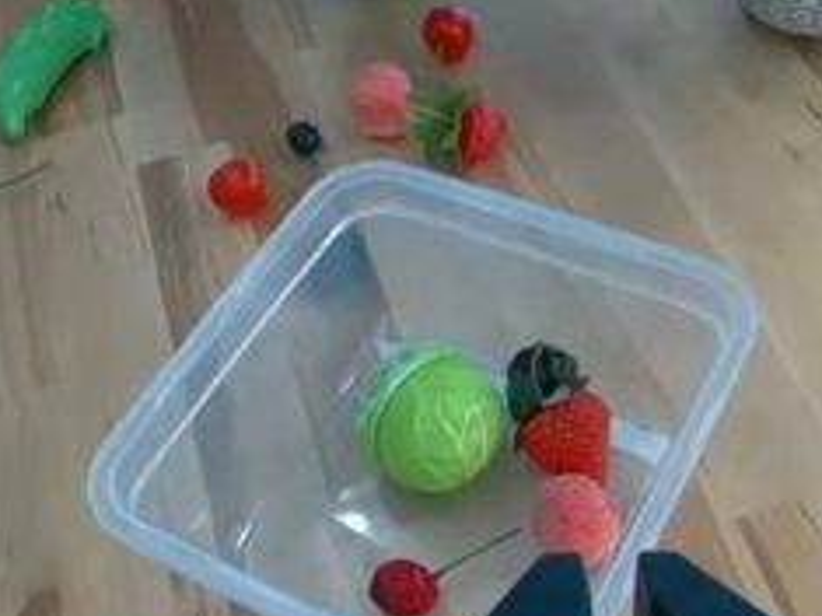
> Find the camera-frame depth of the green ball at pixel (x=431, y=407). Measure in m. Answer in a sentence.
The green ball at pixel (x=431, y=407) appears at a camera distance of 0.389 m.
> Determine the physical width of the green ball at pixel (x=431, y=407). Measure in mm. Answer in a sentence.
In reality, the green ball at pixel (x=431, y=407) is 48 mm wide.
